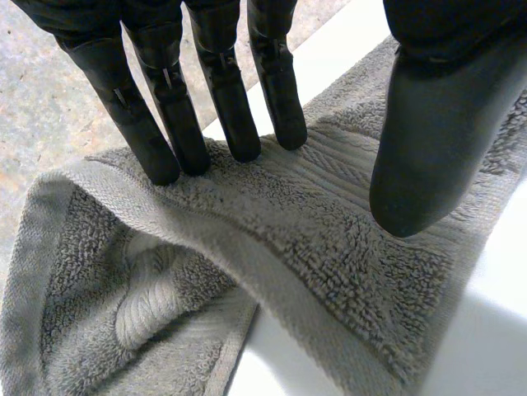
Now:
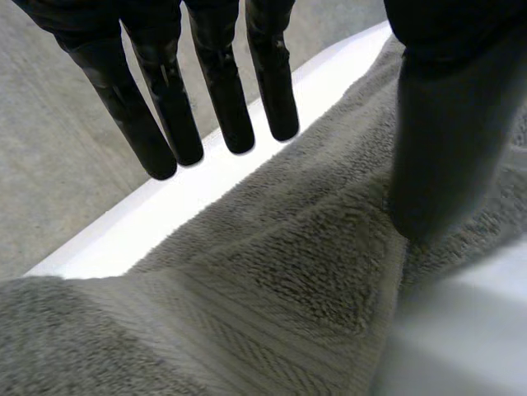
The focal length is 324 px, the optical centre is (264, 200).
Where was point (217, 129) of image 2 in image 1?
hidden
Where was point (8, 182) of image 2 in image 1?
[97, 125]
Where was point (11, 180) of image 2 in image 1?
[99, 123]
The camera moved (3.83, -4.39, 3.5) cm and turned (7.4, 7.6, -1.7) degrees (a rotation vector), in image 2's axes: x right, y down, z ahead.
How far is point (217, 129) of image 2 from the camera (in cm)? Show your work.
Same point in image 1: hidden, so can't triangulate
Estimated depth: about 71.9 cm
